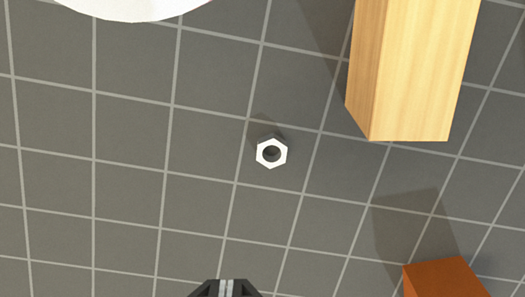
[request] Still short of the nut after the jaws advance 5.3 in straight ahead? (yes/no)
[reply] no
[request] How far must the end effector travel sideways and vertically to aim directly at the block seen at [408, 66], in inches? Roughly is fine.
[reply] 3 in to the right / 3 in up
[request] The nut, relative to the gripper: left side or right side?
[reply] right
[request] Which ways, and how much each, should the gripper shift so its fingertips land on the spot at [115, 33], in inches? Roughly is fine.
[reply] 2 in to the left / 3 in up / 4 in forward
